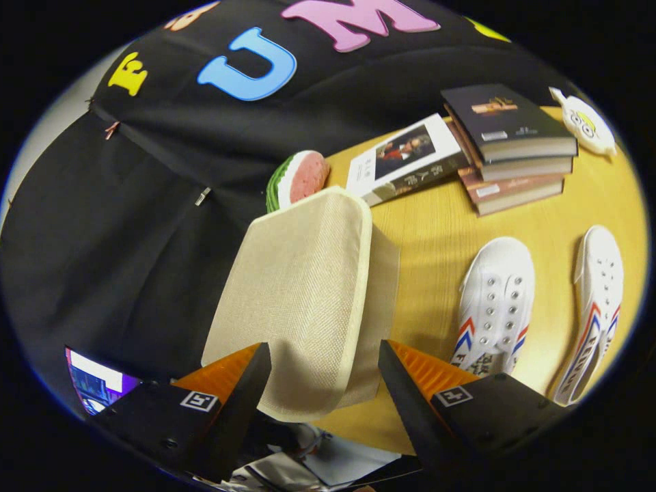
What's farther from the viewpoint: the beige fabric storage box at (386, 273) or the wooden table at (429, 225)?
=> Looks like the wooden table.
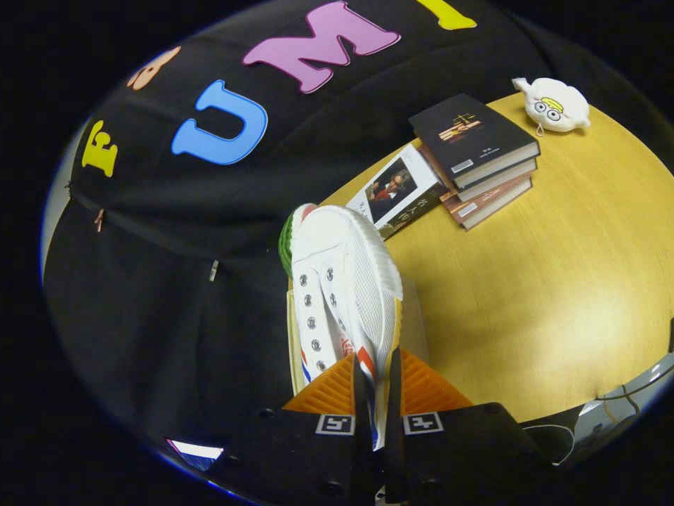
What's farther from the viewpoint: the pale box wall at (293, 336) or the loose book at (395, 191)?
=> Looks like the loose book.
